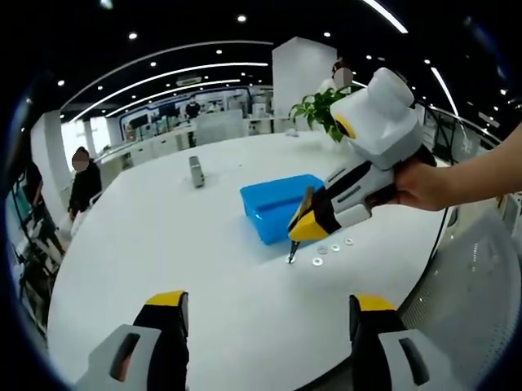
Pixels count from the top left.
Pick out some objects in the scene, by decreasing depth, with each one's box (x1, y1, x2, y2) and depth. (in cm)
1. green potted plant: [289, 86, 350, 143], 63.2 cm
2. gray rectangular box: [189, 156, 205, 188], 44.3 cm
3. blue plastic bin: [240, 174, 323, 245], 36.4 cm

